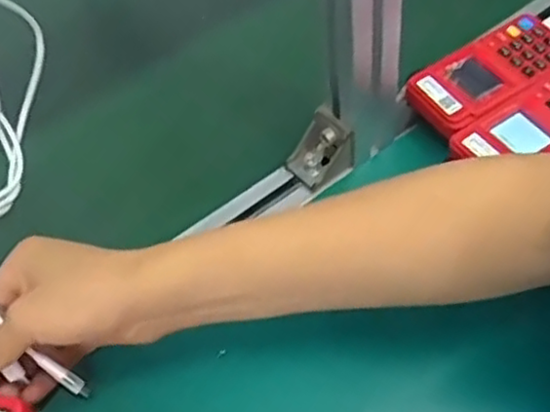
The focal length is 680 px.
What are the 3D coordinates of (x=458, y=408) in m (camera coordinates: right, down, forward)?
(0.120, 0.132, 0.422)

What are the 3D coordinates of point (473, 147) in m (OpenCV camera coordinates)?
(0.137, -0.038, 0.469)

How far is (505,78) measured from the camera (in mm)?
504

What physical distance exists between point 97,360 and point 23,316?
0.256ft

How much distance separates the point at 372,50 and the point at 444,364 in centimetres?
20.4

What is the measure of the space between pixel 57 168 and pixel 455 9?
0.48 m

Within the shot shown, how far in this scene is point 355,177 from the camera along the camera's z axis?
512 mm

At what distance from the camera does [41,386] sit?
16.08 inches

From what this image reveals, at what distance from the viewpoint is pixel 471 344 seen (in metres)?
0.41

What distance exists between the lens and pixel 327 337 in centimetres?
43.0

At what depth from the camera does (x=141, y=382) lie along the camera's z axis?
42.9 cm

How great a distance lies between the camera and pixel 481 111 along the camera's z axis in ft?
1.58

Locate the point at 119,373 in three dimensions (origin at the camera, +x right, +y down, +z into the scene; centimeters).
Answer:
(-10.0, 10.9, 42.9)

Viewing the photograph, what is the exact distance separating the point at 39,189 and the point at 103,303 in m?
0.49

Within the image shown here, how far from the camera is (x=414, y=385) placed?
42.8 centimetres

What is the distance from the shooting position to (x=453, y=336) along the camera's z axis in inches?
16.25

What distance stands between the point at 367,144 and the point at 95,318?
0.25m

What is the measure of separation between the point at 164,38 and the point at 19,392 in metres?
0.53
